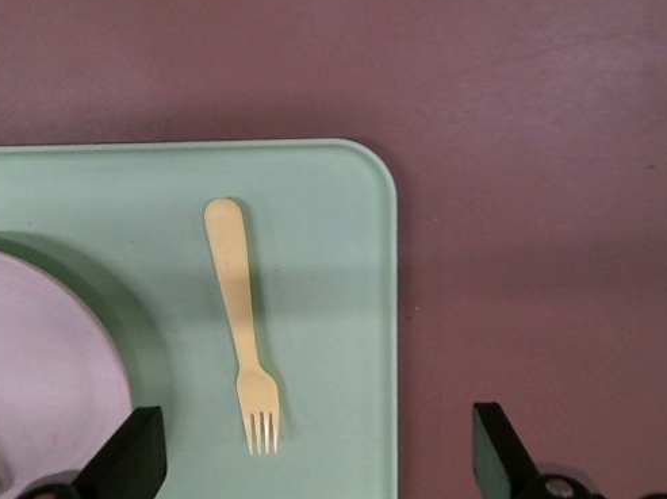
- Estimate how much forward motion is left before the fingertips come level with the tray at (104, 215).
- 149 millimeters.
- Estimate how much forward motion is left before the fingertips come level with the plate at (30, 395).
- 157 millimeters.
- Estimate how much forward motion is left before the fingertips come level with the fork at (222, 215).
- 142 millimeters.
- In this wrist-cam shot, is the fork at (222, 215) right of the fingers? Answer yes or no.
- No.
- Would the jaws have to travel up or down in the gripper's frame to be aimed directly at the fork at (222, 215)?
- Up.
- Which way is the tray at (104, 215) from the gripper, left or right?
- Left.
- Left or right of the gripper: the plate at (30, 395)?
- Left.
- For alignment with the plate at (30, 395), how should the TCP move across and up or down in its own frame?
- 191 millimeters left, then 68 millimeters down.
